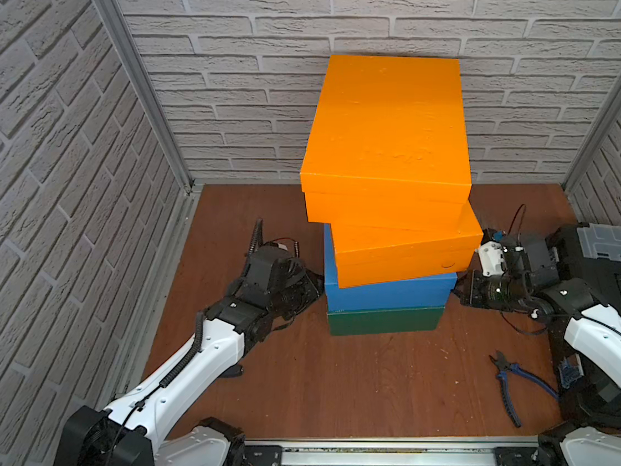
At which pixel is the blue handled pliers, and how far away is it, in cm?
(504, 366), 87.2 cm
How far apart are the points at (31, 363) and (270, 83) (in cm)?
75.8
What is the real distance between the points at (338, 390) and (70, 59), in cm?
83.6
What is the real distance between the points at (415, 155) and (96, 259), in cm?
70.2
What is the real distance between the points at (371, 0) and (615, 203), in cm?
80.0
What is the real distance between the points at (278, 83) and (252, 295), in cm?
60.7
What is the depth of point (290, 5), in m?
0.872
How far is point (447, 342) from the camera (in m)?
0.921
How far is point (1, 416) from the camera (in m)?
0.626
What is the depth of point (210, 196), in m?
1.211
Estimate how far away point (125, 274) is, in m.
0.955
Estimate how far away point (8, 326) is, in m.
0.629
